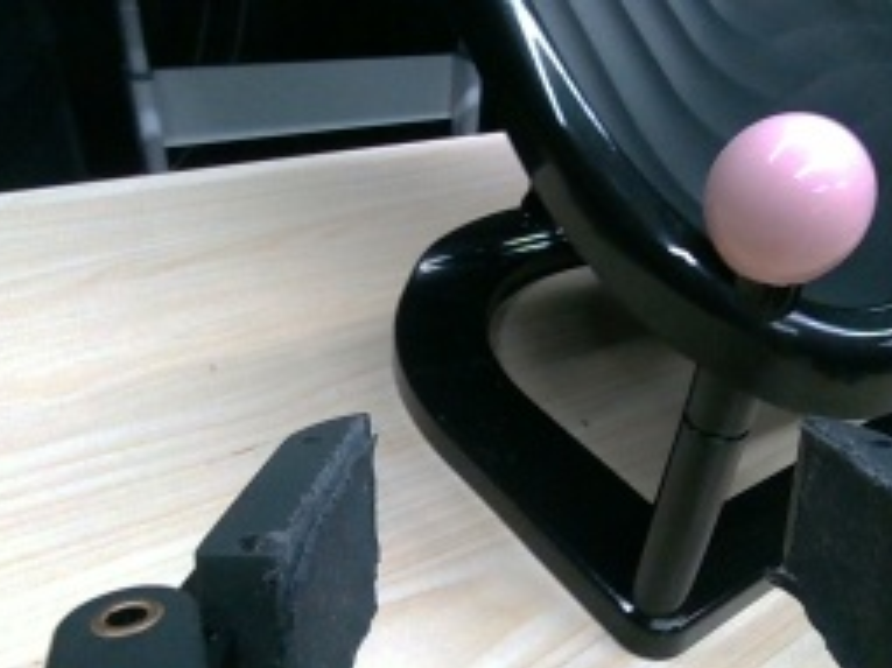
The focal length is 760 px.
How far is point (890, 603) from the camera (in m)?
0.080
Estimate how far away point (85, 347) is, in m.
0.301
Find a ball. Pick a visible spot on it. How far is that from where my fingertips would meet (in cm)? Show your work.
Where the fingertips would meet: at (582, 470), depth ≈ 11.4 cm
Ball: at (792, 180), depth ≈ 13.7 cm
Ahead = object depth - fingertip depth = 13.7 - 11.4 = 2.3 cm
Right of the fingertips ≈ 4.0 cm
Down from the fingertips ≈ -5.1 cm
Total distance = sqrt(ahead^2 + right^2 + down^2) = sqrt(2.3^2 + 4.0^2 + (-5.1)^2) = 6.9 cm
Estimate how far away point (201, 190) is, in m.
0.428
